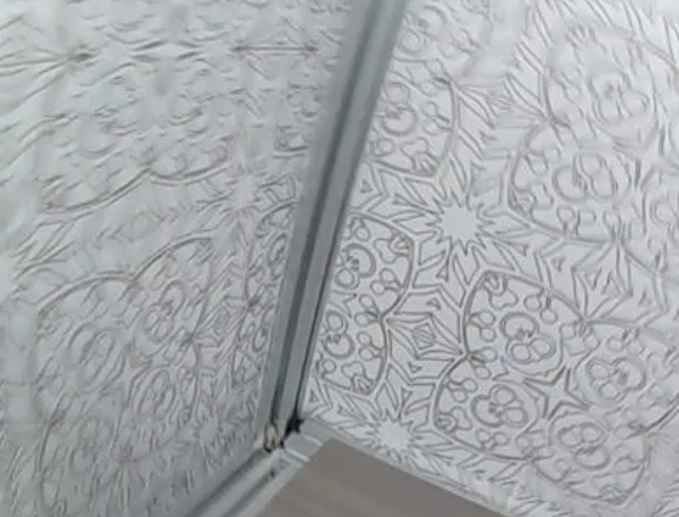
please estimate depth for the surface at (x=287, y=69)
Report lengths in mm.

about 521 mm

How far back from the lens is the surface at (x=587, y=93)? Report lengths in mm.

about 521 mm

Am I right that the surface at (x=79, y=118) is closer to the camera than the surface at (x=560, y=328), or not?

yes

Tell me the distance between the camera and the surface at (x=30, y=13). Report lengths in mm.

about 302 mm

